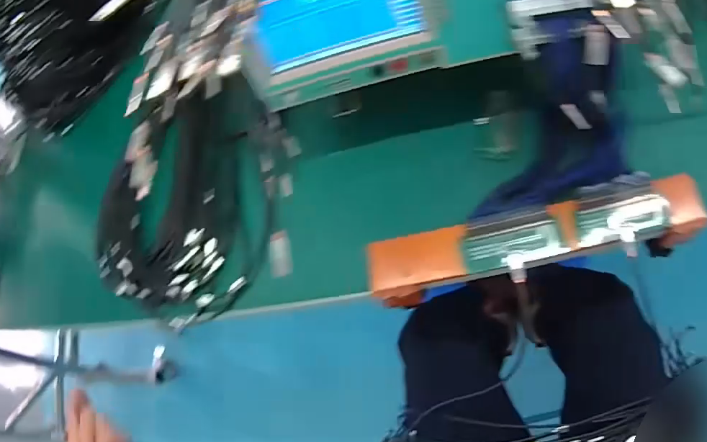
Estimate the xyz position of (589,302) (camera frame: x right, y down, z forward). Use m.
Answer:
(0.310, 0.115, 0.525)

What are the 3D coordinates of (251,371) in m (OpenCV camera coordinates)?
(-0.387, 0.542, 1.523)

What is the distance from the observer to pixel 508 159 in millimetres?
432

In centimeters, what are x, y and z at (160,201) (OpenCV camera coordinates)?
(-27.6, -2.4, 58.5)

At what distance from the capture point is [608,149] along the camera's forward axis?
1.244 ft

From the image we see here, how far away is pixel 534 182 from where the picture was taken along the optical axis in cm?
40.7

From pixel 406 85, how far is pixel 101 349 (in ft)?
4.109

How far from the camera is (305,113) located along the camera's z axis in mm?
541

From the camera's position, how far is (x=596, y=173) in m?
0.380

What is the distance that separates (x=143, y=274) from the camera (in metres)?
0.542

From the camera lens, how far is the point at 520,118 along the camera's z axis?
0.440 meters

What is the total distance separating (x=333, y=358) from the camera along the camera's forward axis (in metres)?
1.714

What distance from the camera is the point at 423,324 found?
0.563 metres
